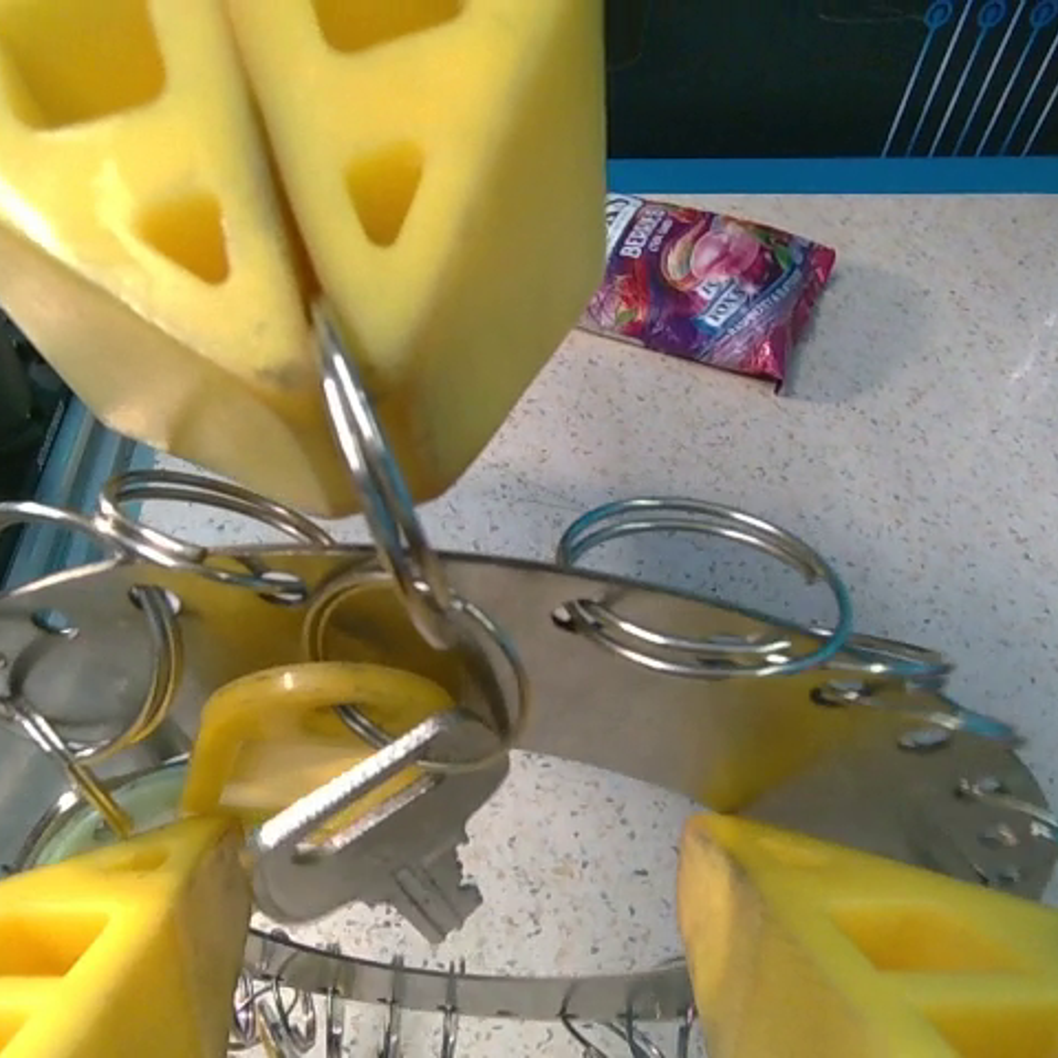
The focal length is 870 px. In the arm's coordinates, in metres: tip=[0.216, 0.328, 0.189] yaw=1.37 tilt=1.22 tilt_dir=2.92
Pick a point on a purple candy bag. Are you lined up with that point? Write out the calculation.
Purple candy bag: pixel (708, 287)
Spot straight below the gripper: below the picture
Error right in the picture ≈ 0.140 m
Error up in the picture ≈ 0.364 m
Picture right, in the arm's axes = (cos(yaw), sin(yaw)) = (cos(1.37), sin(1.37)) = (0.199, 0.980)
Picture up, in the arm's axes = (-sin(yaw), cos(yaw)) = (-0.980, 0.199)
Move = error right * picture right + error up * picture up = 0.140 * (0.199, 0.980) + 0.364 * (-0.980, 0.199) = (-0.329, 0.210) m
New position = tip + move = (0.216, 0.328) + (-0.329, 0.210) = (-0.113, 0.538) m
Distance to move = sqrt((-0.329)^2 + 0.210^2) = 0.390 m
Lined up (within 0.02 m)? 0.390 >= 0.02, so no
